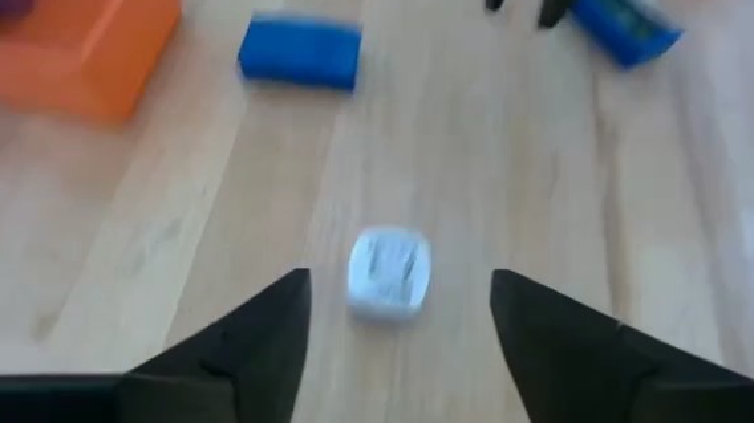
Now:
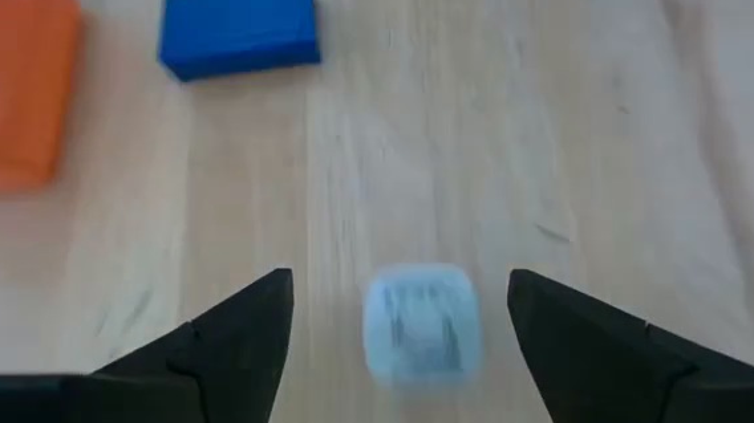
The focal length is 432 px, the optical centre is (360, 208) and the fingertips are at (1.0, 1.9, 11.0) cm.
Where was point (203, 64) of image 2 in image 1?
[270, 70]
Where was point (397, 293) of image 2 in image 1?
[378, 242]
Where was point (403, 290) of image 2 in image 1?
[382, 241]
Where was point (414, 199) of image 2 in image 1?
[398, 202]
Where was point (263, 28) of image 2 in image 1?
[319, 61]
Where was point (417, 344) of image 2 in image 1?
[384, 279]
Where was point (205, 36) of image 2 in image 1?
[276, 53]
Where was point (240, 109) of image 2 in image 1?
[285, 112]
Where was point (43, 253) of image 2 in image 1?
[101, 175]
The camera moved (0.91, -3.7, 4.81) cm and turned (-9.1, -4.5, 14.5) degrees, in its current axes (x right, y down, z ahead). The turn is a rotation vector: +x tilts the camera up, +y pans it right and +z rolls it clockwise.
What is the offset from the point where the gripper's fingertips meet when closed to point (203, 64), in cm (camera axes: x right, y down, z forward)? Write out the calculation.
Same point in image 1: (270, 70)
Lens distortion: small
Corrected for the turn = (270, 70) rotated by (9.1, 4.5, -14.5) degrees = (258, 18)
Parallax in x = 258 - 203 = 55 px
Pixels from centre = 258 - 360 = -102 px
Depth = (focal length * move right - pixels from centre * move ahead) / parallax = (432 * 0.91 - (-102) * 4.81) / 55 = (393.12 - (-490.62)) / 55 = 883.74 / 55 = 16.1 cm
Right of the camera = (x - centre x) * depth / focal length = (203 - 360) * 16.1 / 432 = -5.9 cm
Down from the camera = (y - centre y) * depth / focal length = (64 - 208) * 16.1 / 432 = -5.4 cm
From the fingertips = (right, down, depth) - fingertips = (-5.9, -5.4, 16.1) - (1.0, 1.9, 11.0) = (-6.9, -7.3, 5.1) cm
Between the fingers? no
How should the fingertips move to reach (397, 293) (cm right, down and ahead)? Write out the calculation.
Same point in image 1: (378, 242)
Lens distortion: small
Corrected for the turn = (378, 242) rotated by (9.1, 4.5, -14.5) degrees = (411, 164)
Parallax in y = 164 - 293 = -129 px
Pixels from centre = 164 - 208 = -44 px
Depth = (focal length * move down - pixels from centre * move ahead) / parallax = (432 * (-3.7) - (-44) * 4.81) / (-129) = (-1598.4 - (-211.64)) / (-129) = -1386.76 / (-129) = 10.8 cm
Right of the camera = (x - centre x) * depth / focal length = (397 - 360) * 10.8 / 432 = 0.9 cm
Down from the camera = (y - centre y) * depth / focal length = (293 - 208) * 10.8 / 432 = 2.1 cm
From the fingertips = (right, down, depth) - fingertips = (0.9, 2.1, 10.8) - (1.0, 1.9, 11.0) = (-0.1, 0.2, -0.2) cm
Between the fingers? yes
